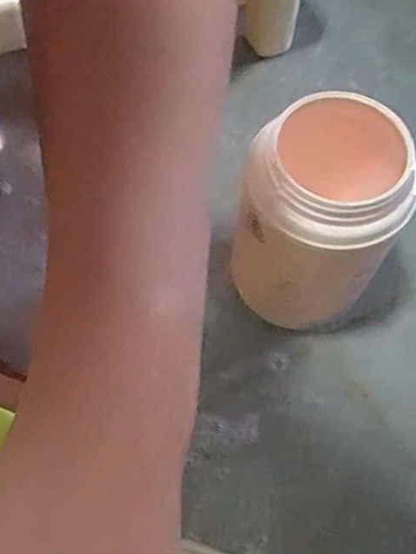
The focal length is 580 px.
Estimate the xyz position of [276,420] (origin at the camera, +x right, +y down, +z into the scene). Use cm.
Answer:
(6.0, 12.6, 50.8)

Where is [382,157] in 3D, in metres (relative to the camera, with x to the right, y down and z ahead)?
(0.132, -0.090, 0.455)

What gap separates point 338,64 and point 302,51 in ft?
0.16

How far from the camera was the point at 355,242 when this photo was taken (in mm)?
398

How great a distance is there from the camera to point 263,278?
49.9 centimetres

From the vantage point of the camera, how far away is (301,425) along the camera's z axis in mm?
507

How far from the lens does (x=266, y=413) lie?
0.51 m

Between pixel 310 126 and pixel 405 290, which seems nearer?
pixel 310 126

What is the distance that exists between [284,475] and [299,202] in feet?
0.77

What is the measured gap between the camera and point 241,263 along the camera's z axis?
0.50m

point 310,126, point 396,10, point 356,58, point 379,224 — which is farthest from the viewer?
point 396,10

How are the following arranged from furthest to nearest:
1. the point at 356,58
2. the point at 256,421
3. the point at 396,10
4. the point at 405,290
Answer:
the point at 396,10 → the point at 356,58 → the point at 405,290 → the point at 256,421

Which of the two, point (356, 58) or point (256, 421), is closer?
point (256, 421)

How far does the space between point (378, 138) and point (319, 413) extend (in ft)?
0.77

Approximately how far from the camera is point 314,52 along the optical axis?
0.69 m

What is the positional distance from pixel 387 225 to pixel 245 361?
188 mm

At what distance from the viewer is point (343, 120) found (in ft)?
1.44

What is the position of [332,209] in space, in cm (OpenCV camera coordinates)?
(8.1, -4.4, 39.0)

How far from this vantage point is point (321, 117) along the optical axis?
0.44 meters

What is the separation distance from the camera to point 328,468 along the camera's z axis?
48.9cm

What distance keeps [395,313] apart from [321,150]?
17.6cm

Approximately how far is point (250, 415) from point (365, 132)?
25.0cm

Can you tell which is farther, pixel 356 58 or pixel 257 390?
pixel 356 58
